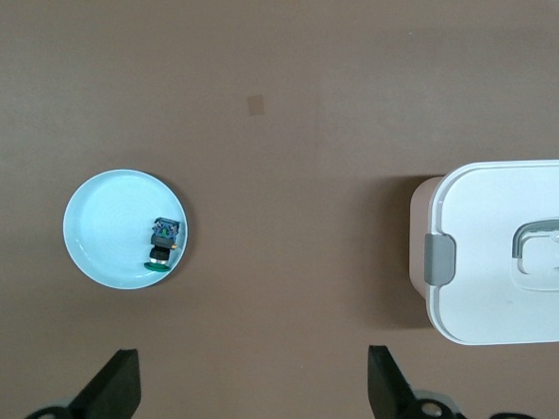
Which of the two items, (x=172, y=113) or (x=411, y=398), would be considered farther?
(x=172, y=113)

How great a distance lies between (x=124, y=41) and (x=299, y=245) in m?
0.411

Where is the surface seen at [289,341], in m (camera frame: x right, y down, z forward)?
(0.017, 0.219, 0.642)

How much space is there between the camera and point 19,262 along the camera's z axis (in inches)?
23.69

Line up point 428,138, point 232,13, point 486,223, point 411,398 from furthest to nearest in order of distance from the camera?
1. point 428,138
2. point 232,13
3. point 486,223
4. point 411,398

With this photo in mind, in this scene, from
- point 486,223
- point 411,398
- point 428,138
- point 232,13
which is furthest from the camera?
point 428,138

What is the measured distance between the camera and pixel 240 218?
61.4 centimetres

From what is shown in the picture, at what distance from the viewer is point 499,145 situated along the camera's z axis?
0.626 metres

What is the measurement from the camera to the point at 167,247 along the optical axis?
582 mm

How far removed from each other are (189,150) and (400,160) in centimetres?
33.5

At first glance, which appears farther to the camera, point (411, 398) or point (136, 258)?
point (136, 258)

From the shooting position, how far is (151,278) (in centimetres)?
60.2

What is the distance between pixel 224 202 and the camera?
2.002 feet

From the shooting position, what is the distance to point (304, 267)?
63.0 cm

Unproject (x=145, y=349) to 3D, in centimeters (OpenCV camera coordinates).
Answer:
(-21.9, 22.9, 62.9)

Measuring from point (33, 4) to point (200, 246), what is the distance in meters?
0.433

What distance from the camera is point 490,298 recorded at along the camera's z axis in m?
0.487

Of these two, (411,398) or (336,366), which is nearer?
(411,398)

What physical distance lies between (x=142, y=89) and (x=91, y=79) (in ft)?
0.251

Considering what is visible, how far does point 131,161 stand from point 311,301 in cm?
36.4

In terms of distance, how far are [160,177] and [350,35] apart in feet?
1.204

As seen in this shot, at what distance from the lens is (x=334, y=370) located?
652 millimetres

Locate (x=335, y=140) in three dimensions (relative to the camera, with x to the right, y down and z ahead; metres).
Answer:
(0.089, -0.109, 0.609)
